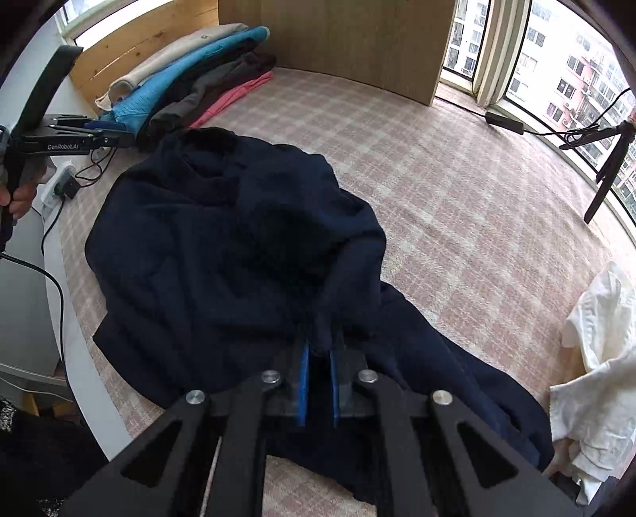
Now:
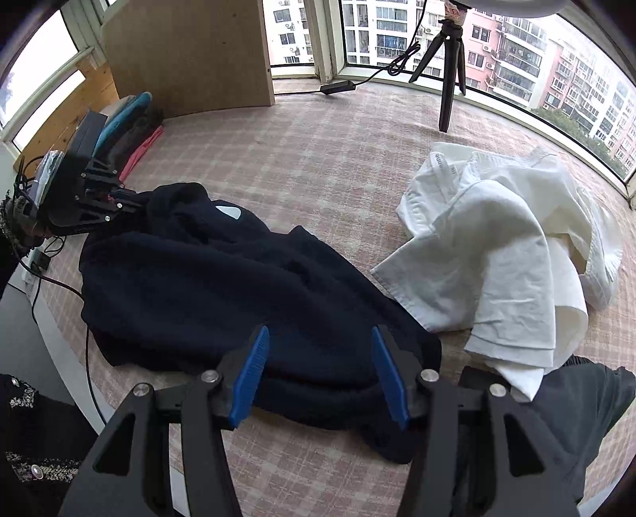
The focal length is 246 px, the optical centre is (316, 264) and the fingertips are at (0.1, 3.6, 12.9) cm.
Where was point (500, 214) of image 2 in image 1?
out of view
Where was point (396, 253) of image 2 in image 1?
[578, 381]
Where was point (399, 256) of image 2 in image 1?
[577, 383]
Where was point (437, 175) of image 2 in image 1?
[611, 300]
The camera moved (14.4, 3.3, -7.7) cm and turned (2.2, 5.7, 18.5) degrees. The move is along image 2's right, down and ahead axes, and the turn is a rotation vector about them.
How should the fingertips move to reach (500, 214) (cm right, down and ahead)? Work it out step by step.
Same point in image 1: out of view, so can't triangulate
Depth ≈ 13.0 cm
Right of the camera ≈ 12.6 cm
Down from the camera ≈ -3.4 cm
Offset = (right, down, depth) − fingertips = (12.6, -3.4, 13.0) − (0.1, 3.6, 12.9) = (12.5, -7.0, 0.1) cm
Between the fingers? no
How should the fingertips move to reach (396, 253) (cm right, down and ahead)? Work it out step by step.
Same point in image 1: (578, 381)
Lens distortion: too large to triangulate
Depth ≈ 17.7 cm
Right of the camera ≈ 6.1 cm
Down from the camera ≈ -0.8 cm
Offset = (right, down, depth) − fingertips = (6.1, -0.8, 17.7) − (0.1, 3.6, 12.9) = (6.0, -4.4, 4.8) cm
Between the fingers? no
